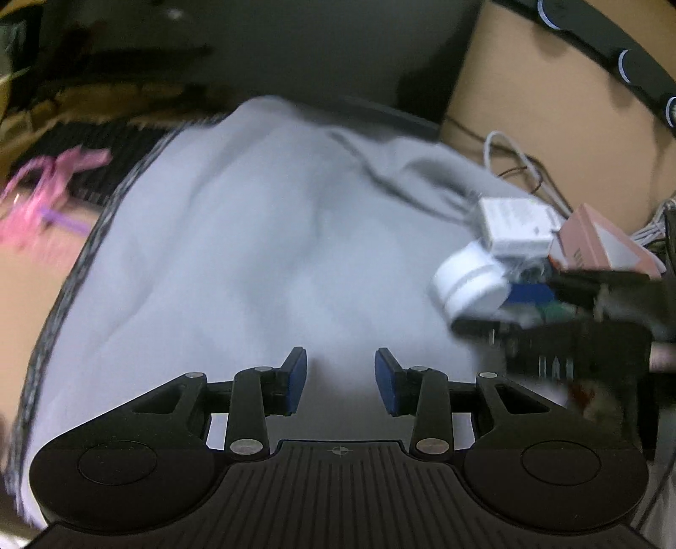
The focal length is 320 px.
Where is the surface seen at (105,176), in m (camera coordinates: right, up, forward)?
(-0.224, 0.101, 0.225)

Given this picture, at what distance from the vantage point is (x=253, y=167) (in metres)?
0.240

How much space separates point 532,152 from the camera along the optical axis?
40.6 cm

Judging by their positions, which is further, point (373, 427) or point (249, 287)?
point (249, 287)

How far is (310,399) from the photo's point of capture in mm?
177

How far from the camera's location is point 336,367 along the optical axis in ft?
0.639

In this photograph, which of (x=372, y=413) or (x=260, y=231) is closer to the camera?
(x=372, y=413)

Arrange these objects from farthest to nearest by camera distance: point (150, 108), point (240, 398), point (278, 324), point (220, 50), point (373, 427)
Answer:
1. point (150, 108)
2. point (220, 50)
3. point (278, 324)
4. point (373, 427)
5. point (240, 398)

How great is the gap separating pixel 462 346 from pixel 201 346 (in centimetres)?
18.8

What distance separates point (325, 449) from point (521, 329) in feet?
0.514

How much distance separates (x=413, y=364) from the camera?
210 millimetres

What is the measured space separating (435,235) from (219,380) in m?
0.248

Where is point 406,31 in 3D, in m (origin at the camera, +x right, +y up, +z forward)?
(0.065, 0.255, 0.241)

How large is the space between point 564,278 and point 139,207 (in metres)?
0.343

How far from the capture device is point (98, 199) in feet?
0.700

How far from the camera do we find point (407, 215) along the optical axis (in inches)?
12.99

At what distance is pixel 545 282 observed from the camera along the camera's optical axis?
21.6 cm

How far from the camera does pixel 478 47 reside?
0.322 m

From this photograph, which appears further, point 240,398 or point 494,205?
point 494,205

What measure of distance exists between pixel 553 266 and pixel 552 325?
0.552ft

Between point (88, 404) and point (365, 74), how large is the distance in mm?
366

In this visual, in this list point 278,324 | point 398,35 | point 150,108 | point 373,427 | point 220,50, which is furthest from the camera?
point 150,108

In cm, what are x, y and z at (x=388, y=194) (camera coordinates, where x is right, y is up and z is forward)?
(5.3, 10.1, 34.7)
